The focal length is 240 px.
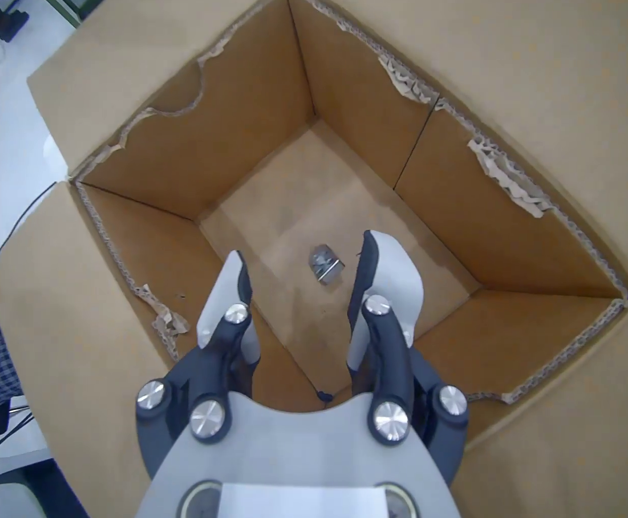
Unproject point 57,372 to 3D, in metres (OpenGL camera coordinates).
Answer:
(-0.181, -0.080, -0.154)

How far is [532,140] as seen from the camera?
4.48 inches

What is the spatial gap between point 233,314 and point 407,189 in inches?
8.92

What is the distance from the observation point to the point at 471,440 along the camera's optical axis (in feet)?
0.40

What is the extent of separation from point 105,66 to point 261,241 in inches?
8.47

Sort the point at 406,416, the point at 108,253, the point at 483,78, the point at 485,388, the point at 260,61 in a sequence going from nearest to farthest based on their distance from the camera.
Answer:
the point at 406,416 → the point at 483,78 → the point at 485,388 → the point at 108,253 → the point at 260,61

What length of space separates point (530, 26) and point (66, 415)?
1.191ft

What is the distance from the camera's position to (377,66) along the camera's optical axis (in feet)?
0.50

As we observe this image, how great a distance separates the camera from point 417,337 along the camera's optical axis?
270mm

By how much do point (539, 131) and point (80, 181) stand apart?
30.8cm

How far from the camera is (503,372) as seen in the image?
0.457ft

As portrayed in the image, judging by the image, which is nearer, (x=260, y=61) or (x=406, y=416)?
(x=406, y=416)

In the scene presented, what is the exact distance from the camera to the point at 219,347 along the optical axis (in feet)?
0.26

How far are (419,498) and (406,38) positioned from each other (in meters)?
0.20

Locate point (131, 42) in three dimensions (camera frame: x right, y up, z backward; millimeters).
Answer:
(-146, 173, -169)

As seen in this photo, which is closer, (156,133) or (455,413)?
(455,413)

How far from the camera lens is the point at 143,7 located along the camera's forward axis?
169mm

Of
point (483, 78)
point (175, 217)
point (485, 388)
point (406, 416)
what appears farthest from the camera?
point (175, 217)

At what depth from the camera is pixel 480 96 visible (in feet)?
0.40

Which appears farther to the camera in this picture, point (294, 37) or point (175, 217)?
point (175, 217)

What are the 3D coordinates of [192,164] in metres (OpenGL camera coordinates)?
(-0.127, 0.097, -0.241)

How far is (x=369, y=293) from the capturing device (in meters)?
0.10

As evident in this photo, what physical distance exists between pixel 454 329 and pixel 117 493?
0.950 ft
